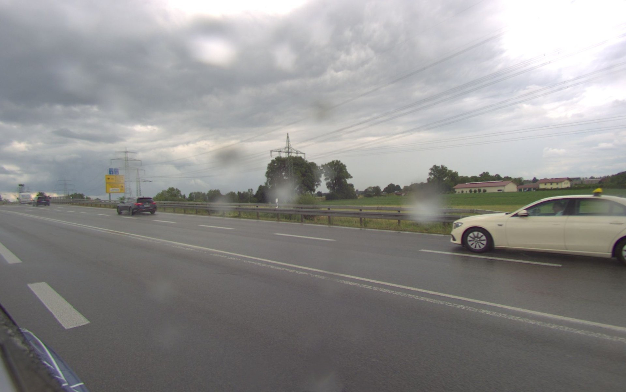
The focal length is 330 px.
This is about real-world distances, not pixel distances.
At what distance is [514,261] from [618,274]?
5.85ft

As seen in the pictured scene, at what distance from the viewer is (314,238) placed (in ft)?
37.8

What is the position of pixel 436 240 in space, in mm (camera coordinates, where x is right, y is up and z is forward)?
(4124, -1439, 10488)

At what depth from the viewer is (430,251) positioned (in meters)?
8.60

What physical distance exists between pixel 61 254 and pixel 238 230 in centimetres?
675

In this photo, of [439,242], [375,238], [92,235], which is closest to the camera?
[439,242]

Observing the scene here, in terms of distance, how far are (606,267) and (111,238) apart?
14936mm

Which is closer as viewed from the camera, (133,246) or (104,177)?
(133,246)

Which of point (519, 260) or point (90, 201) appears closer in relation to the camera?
point (519, 260)

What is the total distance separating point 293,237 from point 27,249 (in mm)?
8458

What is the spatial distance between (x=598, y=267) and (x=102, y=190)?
51.7 metres

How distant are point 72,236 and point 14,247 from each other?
2933 mm

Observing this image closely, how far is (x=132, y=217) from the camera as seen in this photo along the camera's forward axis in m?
25.5

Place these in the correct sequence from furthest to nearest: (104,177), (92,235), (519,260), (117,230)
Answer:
(104,177) → (117,230) → (92,235) → (519,260)

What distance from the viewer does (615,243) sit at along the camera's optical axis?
21.5ft

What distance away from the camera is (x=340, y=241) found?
35.2ft

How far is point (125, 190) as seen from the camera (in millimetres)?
46804

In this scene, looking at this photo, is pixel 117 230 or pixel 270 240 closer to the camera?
pixel 270 240

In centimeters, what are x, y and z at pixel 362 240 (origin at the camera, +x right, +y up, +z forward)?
(180, -147, 1071)

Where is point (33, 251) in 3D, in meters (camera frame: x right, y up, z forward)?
(-8.30, -1.65, 9.84)

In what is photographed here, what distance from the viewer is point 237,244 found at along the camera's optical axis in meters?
10.6

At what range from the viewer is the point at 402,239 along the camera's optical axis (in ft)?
35.5

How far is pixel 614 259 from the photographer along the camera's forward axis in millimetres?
6699
